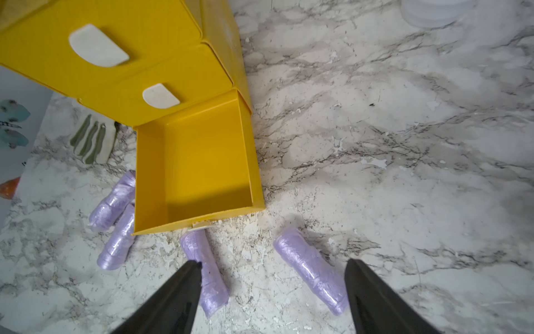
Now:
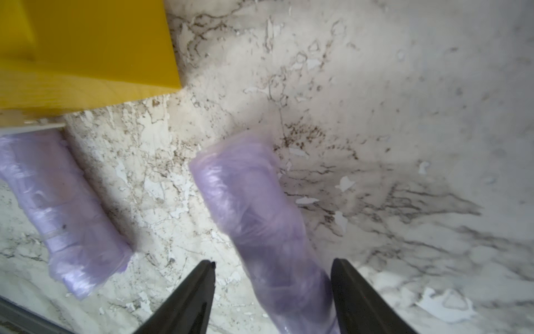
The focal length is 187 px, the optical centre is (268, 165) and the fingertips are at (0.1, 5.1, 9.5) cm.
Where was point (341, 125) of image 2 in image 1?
[324, 218]
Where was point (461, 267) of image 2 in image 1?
[384, 273]
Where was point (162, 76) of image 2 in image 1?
[262, 205]
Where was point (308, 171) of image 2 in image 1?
[315, 237]
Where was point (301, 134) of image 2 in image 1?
[310, 222]
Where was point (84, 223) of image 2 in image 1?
[215, 272]
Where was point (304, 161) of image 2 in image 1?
[313, 233]
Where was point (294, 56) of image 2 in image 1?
[305, 197]
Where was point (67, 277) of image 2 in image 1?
[207, 300]
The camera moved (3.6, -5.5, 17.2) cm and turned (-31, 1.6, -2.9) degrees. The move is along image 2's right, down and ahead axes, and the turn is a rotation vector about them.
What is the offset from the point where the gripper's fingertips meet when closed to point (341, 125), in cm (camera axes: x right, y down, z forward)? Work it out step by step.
In image 1: (324, 218)
Lens distortion: small, but non-square pixels can throw off triangulation
Depth ≈ 9.1 cm
Right of the camera ≈ 3.6 cm
Down from the camera ≈ -1.8 cm
From the fingertips = (right, down, depth) - fingertips = (3.6, -1.8, 9.1) - (0.1, 5.1, 9.5) = (3.5, -6.9, -0.4) cm
Would the fingertips close on that exact spot? no
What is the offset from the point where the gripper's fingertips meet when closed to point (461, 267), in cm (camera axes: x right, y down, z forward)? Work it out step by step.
In image 1: (384, 273)
Lens distortion: small
Corrected for the turn = (384, 273) rotated by (31, -1.6, 2.9) degrees = (359, 166)
Parallax in x = 359 - 461 = -102 px
Pixels from centre = 359 - 268 = 91 px
Depth = (focal length · move right - pixels from centre · move ahead) / parallax = (187 · 3.6 - 91 · 17.2) / (-102) = (673.2 - 1565.2) / (-102) = -892 / (-102) = 8.7 cm
Right of the camera ≈ 9.0 cm
Down from the camera ≈ 4.5 cm
From the fingertips = (right, down, depth) - fingertips = (9.0, 4.5, 8.7) - (0.1, 5.1, 9.5) = (8.9, -0.6, -0.8) cm
Would the fingertips close on that exact spot? no
